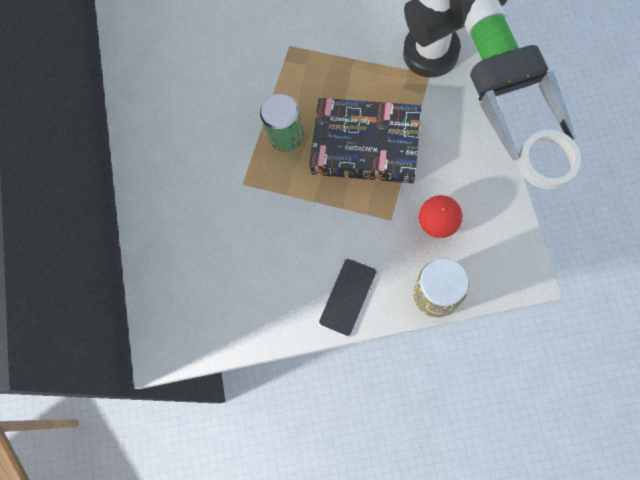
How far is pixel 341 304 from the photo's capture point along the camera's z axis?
1096mm

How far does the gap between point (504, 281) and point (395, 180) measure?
0.924 feet

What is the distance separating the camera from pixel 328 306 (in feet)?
3.60

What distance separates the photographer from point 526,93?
2096mm

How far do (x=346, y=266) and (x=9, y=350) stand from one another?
1.907 feet

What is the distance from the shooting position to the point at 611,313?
1.86 m

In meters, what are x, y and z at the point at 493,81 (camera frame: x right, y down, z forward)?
(0.292, -0.267, 0.990)

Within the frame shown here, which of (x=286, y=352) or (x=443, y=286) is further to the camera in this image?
(x=286, y=352)

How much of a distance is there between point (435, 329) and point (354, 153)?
0.94 m

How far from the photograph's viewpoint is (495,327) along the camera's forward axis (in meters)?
1.88

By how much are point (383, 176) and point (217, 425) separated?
1107mm

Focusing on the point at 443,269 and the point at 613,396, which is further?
the point at 613,396

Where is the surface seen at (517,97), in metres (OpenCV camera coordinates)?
(0.704, -0.508, 2.095)

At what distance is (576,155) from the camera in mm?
973

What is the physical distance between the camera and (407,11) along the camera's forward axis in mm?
1111

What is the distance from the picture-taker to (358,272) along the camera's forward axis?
3.642 ft

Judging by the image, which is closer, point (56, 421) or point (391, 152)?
point (391, 152)
